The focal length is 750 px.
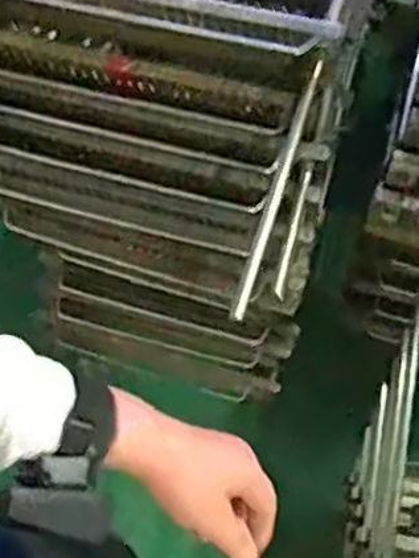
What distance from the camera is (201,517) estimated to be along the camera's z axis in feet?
1.837

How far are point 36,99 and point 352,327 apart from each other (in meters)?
0.818

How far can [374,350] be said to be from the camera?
1380 mm

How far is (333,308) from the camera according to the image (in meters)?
1.411

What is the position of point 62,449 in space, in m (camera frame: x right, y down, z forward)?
(-0.090, 0.103, 0.477)

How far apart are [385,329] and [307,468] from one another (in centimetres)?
28.3

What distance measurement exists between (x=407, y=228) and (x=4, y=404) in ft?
1.971

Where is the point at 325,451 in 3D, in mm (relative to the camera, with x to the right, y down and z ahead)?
(205, 298, 1375)

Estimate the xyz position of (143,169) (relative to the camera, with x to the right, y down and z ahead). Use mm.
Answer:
(-74, -124, 828)

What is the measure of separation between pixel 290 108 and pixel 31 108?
280 mm

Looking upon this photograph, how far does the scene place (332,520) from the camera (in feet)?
4.418

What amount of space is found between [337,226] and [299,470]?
1.564 ft

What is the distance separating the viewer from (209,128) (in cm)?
75.3

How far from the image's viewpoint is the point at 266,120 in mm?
729

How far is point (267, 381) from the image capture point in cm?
124.1

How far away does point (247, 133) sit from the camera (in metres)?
0.743

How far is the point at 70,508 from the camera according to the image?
47.4 cm

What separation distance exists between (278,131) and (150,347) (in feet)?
1.998
